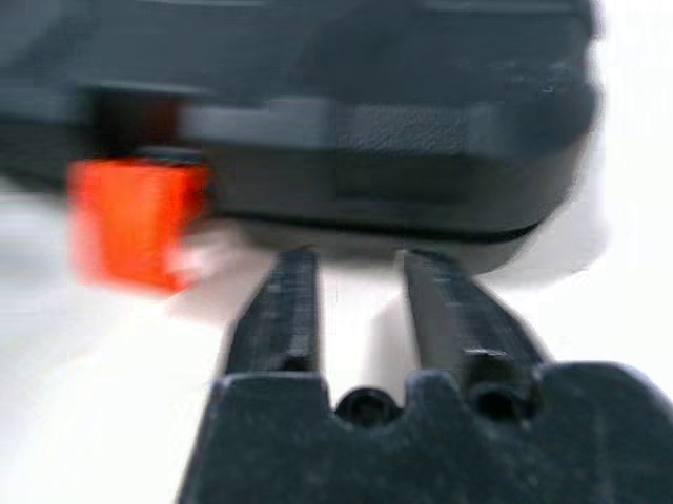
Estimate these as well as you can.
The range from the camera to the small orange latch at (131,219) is 4.2 inches.
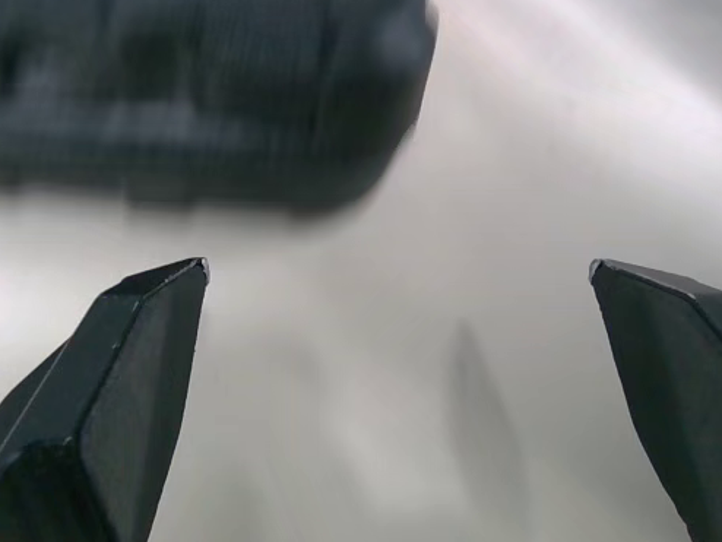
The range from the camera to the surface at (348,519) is 4.6 inches.
